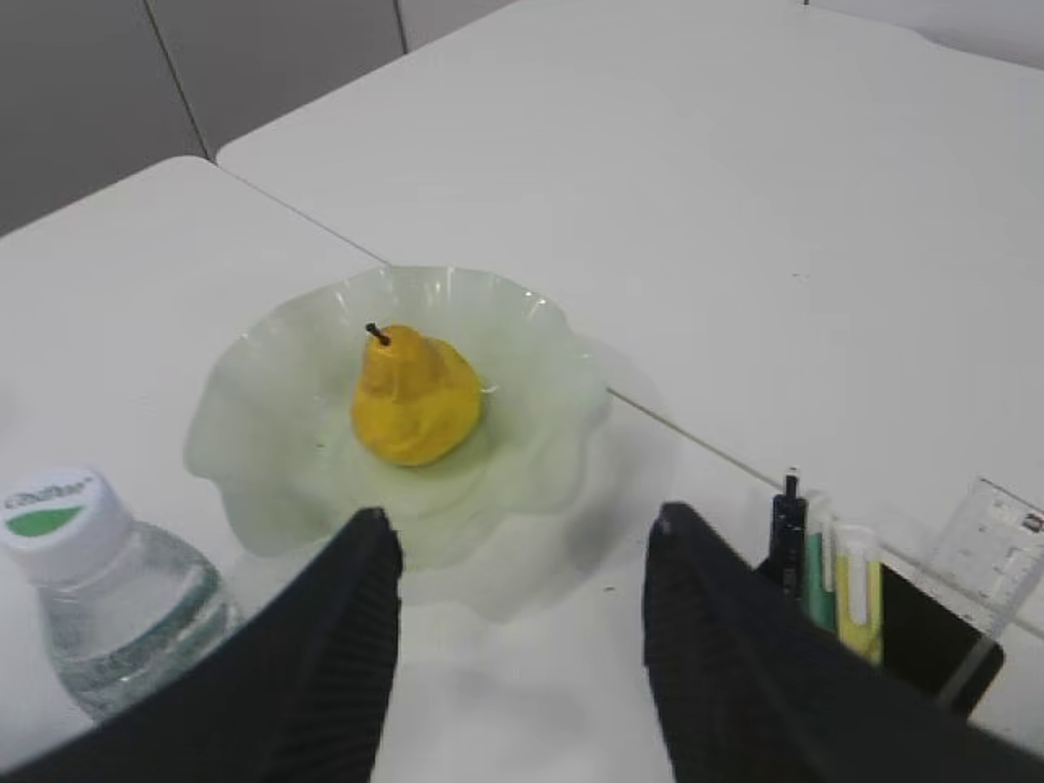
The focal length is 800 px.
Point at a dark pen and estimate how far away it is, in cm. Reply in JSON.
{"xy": [787, 529], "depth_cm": 28.0}
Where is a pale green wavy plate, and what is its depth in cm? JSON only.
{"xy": [230, 442], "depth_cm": 43.4}
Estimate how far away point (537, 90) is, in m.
0.811
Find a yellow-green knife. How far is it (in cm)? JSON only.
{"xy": [857, 592], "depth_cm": 28.5}
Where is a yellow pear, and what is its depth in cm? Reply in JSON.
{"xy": [416, 397], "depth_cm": 42.2}
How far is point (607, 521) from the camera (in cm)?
43.0
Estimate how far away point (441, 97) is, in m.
0.816
